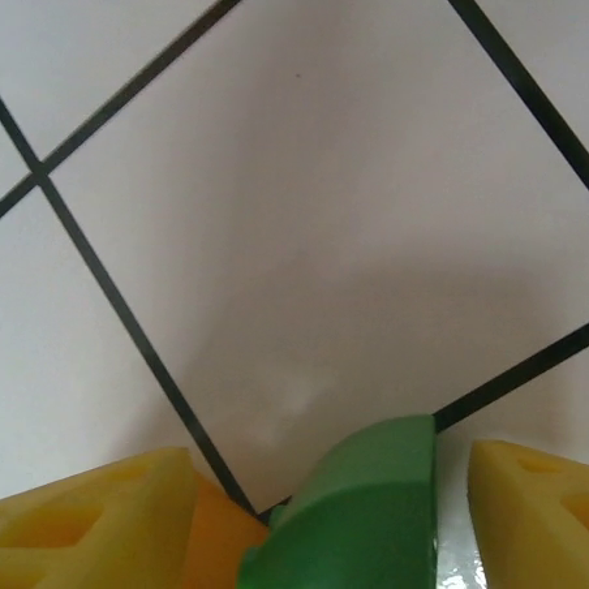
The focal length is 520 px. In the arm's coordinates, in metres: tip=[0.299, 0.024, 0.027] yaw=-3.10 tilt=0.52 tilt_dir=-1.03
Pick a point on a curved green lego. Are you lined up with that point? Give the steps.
Curved green lego: at (357, 529)
Spot straight below the gripper: (330, 468)
Error right in the image ≈ 0.009 m
Error up in the image ≈ -0.001 m
Image right, in the arm's axes = (cos(yaw), sin(yaw)) = (cos(-3.10), sin(-3.10)) = (-0.999, -0.042)
Image up, in the arm's axes = (-sin(yaw), cos(yaw)) = (0.042, -0.999)
Move = error right × image right + error up × image up = 0.009 × (-0.999, -0.042) + (-0.001) × (0.042, -0.999) = (-0.009, 0.001) m
Target = tip + move = (0.299, 0.024) + (-0.009, 0.001) = (0.290, 0.025) m
Length of the move = √((-0.009)² + 0.001²) = 0.009 m
Lined up (within 0.02 m)? 0.009 < 0.02, so yes
